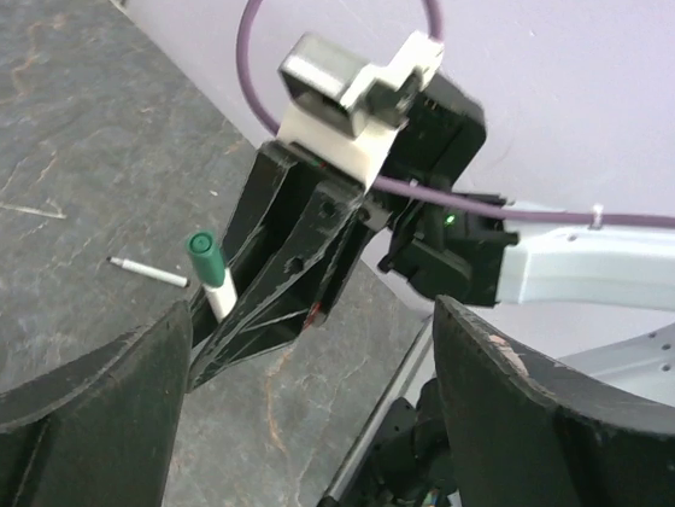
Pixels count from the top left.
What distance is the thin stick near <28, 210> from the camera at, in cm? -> 48.0 cm or so.
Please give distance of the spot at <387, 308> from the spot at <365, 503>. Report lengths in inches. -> 11.6 in or so.
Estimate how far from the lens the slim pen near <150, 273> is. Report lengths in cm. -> 52.0 cm.
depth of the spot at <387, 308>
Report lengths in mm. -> Estimated at 751 mm.
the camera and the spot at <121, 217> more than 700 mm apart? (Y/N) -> N
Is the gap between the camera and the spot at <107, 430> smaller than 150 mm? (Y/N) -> Y
